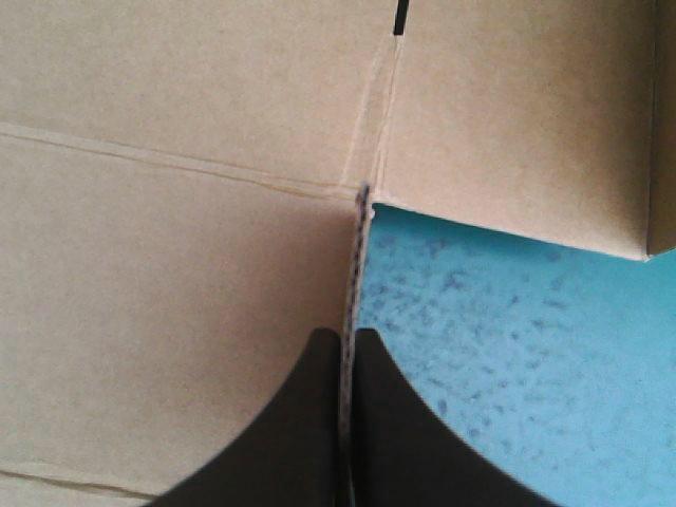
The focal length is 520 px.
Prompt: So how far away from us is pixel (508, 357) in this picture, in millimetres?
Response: 210 millimetres.

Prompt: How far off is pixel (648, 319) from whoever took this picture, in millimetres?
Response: 225 millimetres.

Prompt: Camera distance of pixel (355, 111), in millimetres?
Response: 205 millimetres.

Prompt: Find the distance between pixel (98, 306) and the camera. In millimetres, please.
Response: 180 millimetres.

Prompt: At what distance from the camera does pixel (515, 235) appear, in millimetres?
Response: 207 millimetres.

